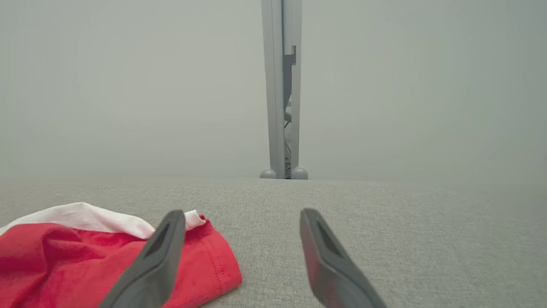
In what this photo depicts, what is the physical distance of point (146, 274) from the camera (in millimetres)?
69

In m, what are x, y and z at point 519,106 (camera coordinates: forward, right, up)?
(0.588, 0.452, 0.086)

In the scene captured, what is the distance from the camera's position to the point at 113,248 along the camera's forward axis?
21.1cm

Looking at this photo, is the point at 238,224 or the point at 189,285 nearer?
the point at 189,285

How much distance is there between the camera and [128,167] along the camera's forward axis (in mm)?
727

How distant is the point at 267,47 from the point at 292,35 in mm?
51

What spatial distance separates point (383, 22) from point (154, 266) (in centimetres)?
59.8

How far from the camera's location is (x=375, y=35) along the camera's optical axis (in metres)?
0.57

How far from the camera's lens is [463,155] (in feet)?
2.09

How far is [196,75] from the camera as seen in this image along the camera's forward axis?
0.62 meters

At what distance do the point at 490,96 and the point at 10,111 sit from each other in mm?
1102

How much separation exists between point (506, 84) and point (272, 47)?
0.43 m

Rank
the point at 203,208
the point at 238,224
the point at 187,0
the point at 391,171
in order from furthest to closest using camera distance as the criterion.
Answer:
the point at 391,171
the point at 187,0
the point at 203,208
the point at 238,224

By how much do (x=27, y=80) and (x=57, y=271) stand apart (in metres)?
0.71

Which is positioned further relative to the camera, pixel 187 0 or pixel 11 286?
pixel 187 0

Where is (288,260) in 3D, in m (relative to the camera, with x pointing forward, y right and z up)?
(0.228, 0.012, -0.087)

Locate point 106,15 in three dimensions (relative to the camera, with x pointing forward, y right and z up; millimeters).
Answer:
(590, -345, 287)

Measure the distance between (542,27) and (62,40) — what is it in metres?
0.92

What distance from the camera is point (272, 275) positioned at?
21.3 centimetres

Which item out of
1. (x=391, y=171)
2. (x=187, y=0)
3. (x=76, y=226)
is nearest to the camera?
(x=76, y=226)

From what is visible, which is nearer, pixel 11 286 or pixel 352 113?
pixel 11 286

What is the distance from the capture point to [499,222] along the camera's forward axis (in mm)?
284

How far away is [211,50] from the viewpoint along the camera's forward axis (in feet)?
1.98
